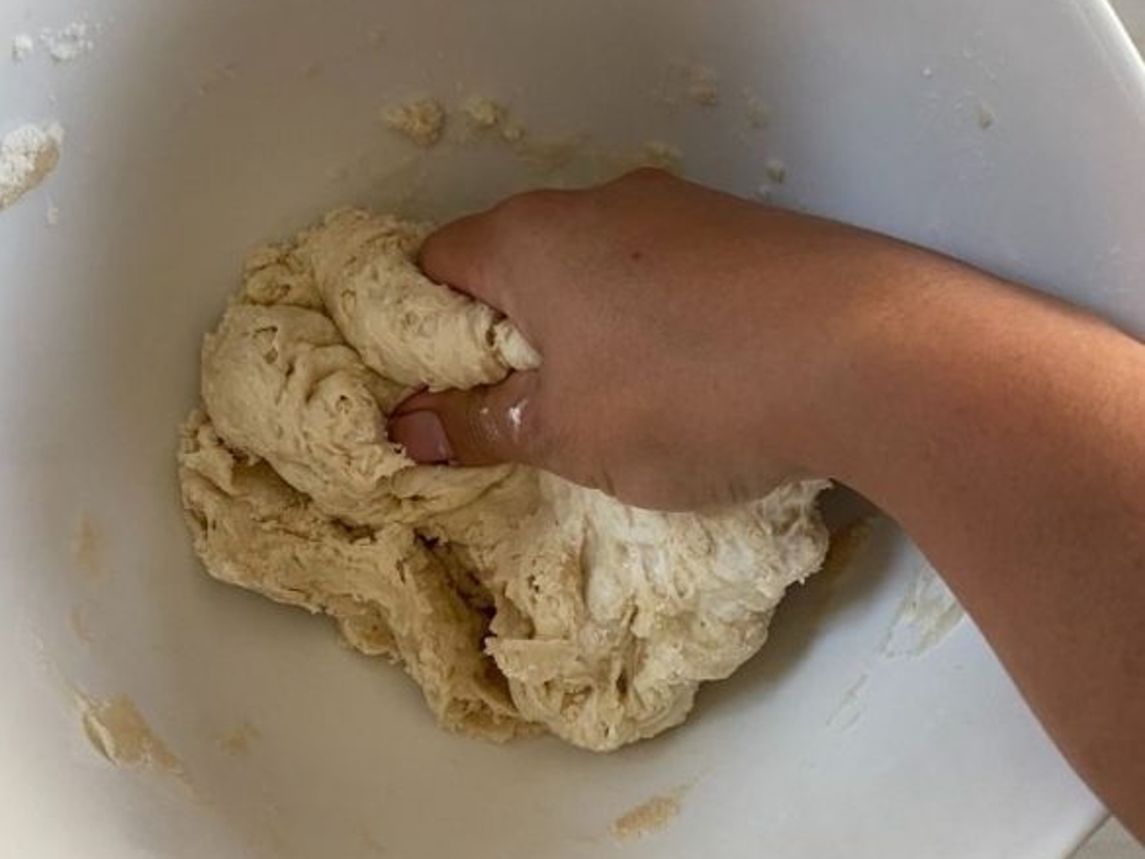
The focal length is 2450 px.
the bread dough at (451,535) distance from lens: 80cm
